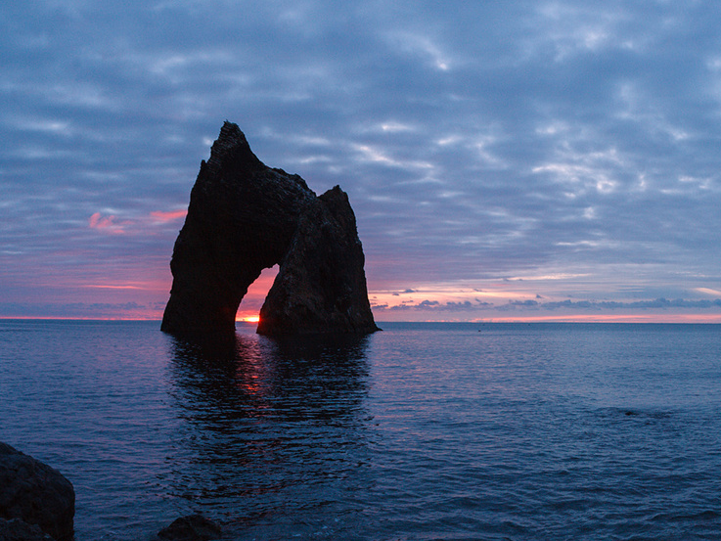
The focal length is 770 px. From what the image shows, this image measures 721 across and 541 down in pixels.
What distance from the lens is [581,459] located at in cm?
2229

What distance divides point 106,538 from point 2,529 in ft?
9.16

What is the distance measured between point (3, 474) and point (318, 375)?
37.0 metres

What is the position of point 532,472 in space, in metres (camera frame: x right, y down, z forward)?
(4.21, 5.16, 20.18)

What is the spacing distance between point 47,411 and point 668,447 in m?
21.7

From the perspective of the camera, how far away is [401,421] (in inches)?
1160

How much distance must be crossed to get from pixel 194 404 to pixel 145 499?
17.3 metres

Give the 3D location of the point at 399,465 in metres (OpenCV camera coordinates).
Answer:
(0.91, 5.18, 20.51)

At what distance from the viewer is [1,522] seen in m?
10.4

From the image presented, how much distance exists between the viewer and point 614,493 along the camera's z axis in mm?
17911

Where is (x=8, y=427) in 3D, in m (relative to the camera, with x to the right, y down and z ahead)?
(-11.72, 5.21, 23.94)

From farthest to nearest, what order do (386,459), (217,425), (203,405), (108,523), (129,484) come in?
(203,405)
(217,425)
(386,459)
(129,484)
(108,523)

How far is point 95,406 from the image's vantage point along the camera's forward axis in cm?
3060

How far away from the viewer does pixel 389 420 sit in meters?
29.6

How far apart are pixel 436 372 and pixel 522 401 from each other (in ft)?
61.9

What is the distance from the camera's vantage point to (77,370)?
50570 mm

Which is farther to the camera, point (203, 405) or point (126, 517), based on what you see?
point (203, 405)

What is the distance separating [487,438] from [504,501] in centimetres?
889

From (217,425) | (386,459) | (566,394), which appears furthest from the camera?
(566,394)

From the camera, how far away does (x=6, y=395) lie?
3295 cm

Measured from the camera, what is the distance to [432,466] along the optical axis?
20.5 m

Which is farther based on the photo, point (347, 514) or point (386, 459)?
point (386, 459)
